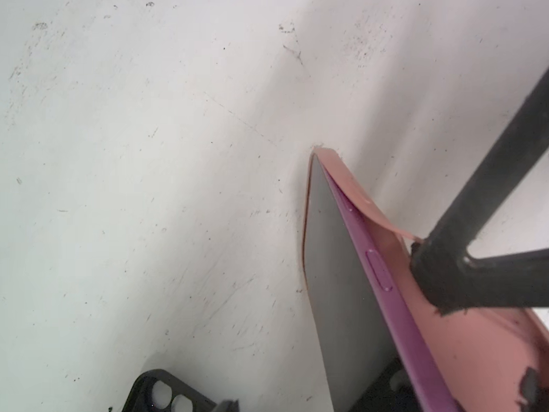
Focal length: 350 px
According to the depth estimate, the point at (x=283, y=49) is twenty-eight centimetres from the camera.
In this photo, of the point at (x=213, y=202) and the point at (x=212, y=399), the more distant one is the point at (x=213, y=202).
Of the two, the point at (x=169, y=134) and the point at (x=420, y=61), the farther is the point at (x=169, y=134).
